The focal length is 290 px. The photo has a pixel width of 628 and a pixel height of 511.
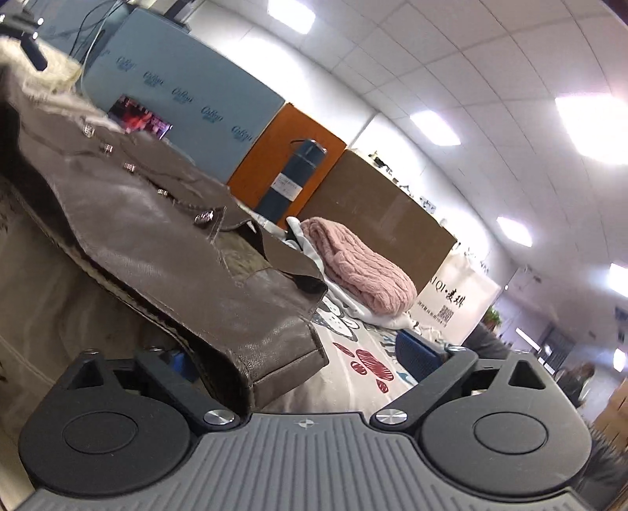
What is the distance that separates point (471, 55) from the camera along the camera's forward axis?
5.475ft

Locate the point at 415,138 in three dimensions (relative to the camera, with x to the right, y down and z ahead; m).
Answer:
(1.675, -1.862, 3.953)

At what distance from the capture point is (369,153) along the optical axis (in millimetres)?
4064

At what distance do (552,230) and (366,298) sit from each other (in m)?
4.058

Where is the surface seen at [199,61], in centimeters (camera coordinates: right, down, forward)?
(-24.2, -46.1, 53.4)

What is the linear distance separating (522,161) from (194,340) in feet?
11.454

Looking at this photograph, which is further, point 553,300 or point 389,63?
point 553,300

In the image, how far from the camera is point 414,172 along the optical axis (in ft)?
13.823

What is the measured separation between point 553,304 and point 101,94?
6182 millimetres

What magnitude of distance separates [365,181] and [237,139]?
13.53 inches

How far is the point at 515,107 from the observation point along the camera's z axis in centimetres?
181.7

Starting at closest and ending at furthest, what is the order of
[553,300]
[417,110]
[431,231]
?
1. [431,231]
2. [417,110]
3. [553,300]

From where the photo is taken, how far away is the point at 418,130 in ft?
11.980

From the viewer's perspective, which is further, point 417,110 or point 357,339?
point 417,110

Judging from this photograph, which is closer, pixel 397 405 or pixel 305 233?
pixel 397 405

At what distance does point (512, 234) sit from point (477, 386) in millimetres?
5374

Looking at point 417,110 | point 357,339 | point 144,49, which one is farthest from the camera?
point 417,110

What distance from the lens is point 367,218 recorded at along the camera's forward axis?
757mm

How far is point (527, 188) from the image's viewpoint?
2.675 meters

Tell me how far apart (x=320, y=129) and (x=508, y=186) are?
355.8 cm

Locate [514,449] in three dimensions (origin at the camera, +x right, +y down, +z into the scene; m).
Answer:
(0.042, 0.038, 0.038)

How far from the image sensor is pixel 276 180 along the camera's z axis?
67.0cm

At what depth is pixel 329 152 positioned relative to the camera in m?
0.717
